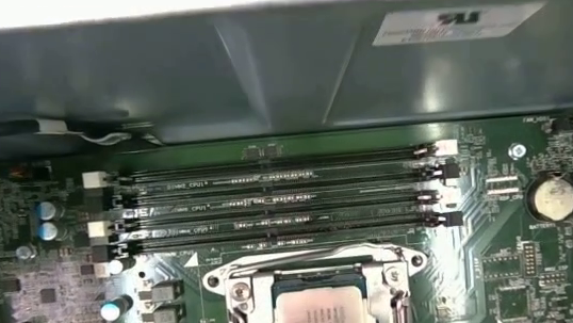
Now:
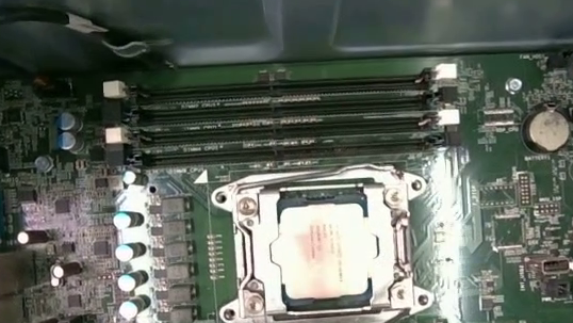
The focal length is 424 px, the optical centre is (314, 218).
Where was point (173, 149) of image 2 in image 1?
[160, 233]
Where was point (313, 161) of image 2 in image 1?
[308, 239]
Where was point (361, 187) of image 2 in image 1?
[359, 266]
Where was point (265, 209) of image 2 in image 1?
[259, 294]
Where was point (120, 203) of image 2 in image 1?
[108, 289]
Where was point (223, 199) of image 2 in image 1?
[215, 283]
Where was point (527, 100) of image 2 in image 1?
[531, 166]
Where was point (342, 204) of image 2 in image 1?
[339, 286]
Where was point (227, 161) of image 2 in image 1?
[218, 243]
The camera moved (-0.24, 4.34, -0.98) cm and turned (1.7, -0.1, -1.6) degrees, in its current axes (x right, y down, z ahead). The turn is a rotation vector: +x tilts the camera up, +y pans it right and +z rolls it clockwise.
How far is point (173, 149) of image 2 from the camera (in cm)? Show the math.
Match in image 1: (160, 233)
Lens distortion: small
Without the rotation = (160, 233) rotated by (-1.7, 0.1, 1.6) degrees = (160, 241)
Parallax in y = 241 - 149 = 92 px
Pixels from centre = 241 - 218 = 23 px
Depth = (focal length * move down - pixels from centre * move ahead) / parallax = (424 * 4.34 - 23 * (-0.98)) / 92 = (1840.16 - (-22.54)) / 92 = 1862.7 / 92 = 20.2 cm
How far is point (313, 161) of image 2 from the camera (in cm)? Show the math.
Match in image 1: (308, 239)
Lens distortion: small
Without the rotation = (308, 239) rotated by (-1.7, 0.1, 1.6) degrees = (308, 251)
Parallax in y = 251 - 161 = 90 px
Pixels from centre = 251 - 218 = 33 px
Depth = (focal length * move down - pixels from centre * move ahead) / parallax = (424 * 4.34 - 33 * (-0.98)) / 90 = (1840.16 - (-32.34)) / 90 = 1872.5 / 90 = 20.8 cm
